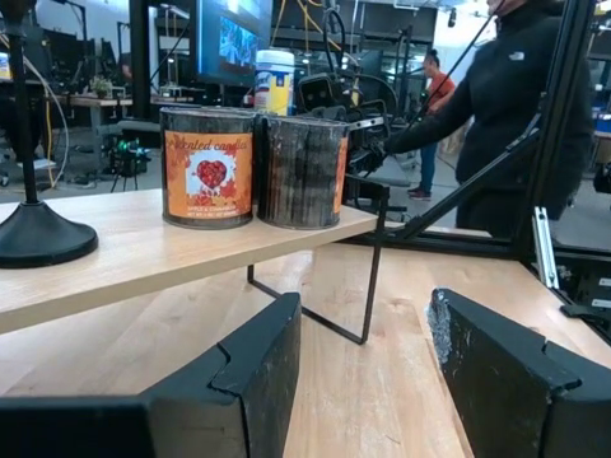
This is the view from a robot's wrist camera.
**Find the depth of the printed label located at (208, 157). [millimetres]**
310

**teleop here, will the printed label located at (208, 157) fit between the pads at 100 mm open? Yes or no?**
Yes.

